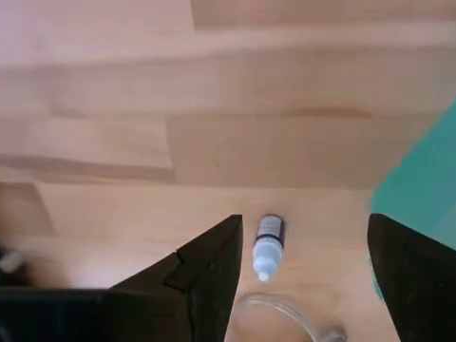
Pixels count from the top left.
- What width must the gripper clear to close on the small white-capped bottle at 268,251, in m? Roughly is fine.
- 0.02 m
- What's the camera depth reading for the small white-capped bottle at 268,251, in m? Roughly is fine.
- 0.18 m
